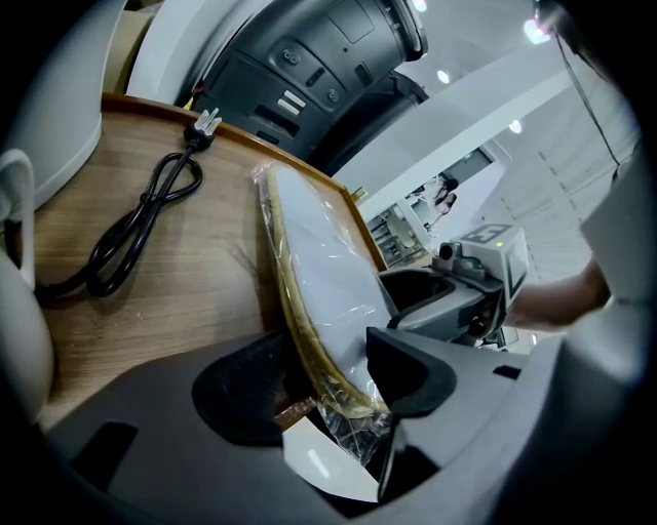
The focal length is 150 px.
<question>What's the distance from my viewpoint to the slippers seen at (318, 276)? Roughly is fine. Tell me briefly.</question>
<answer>Measured from the camera, the slippers seen at (318, 276) is 11 centimeters away.</answer>
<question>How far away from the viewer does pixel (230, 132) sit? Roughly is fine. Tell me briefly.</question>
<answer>In camera coordinates, pixel (230, 132) has a depth of 14 centimeters.</answer>
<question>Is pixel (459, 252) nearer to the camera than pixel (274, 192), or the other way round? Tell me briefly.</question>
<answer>Of pixel (274, 192) and pixel (459, 252), the one in front from the camera's view is pixel (274, 192).</answer>
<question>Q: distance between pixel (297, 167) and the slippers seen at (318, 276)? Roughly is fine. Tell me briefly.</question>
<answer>The slippers seen at (318, 276) lies at a distance from pixel (297, 167) of about 21 centimeters.</answer>
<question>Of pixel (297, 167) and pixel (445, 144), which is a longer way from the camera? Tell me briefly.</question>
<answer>Of the two, pixel (297, 167) and pixel (445, 144), the farther is pixel (445, 144).</answer>
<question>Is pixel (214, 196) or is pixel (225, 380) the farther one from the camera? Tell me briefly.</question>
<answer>Between pixel (214, 196) and pixel (225, 380), the more distant from the lens is pixel (214, 196).</answer>
